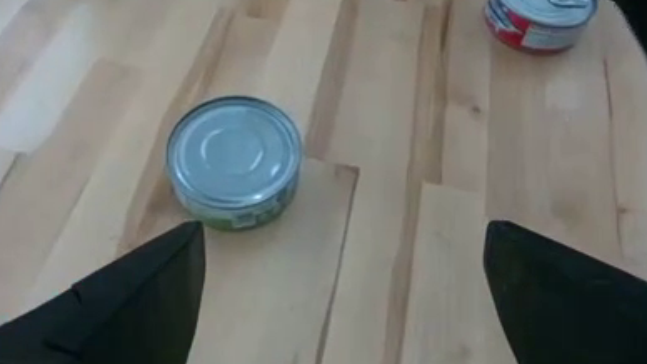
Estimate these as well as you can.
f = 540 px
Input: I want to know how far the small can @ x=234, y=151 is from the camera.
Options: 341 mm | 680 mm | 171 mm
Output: 341 mm
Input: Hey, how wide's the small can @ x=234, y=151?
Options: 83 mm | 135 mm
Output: 83 mm
